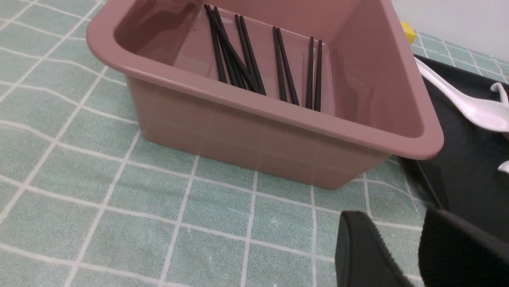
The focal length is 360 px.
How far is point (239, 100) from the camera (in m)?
0.199
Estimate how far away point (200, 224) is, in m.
0.240
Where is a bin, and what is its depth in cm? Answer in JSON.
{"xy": [255, 107], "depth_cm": 20.0}
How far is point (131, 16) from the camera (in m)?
0.235
